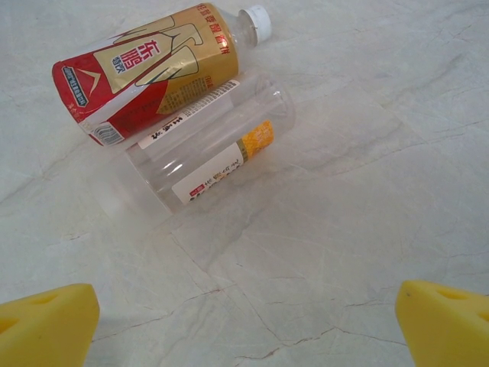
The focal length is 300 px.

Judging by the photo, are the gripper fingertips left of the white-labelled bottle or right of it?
Right

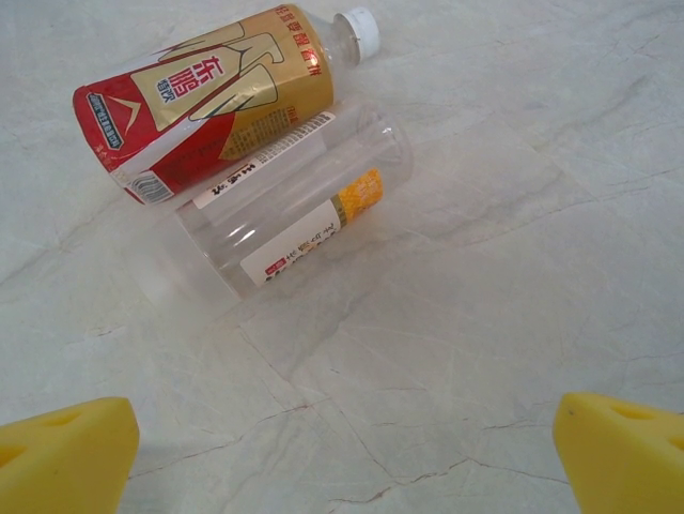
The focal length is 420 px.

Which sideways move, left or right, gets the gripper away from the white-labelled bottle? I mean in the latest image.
Right

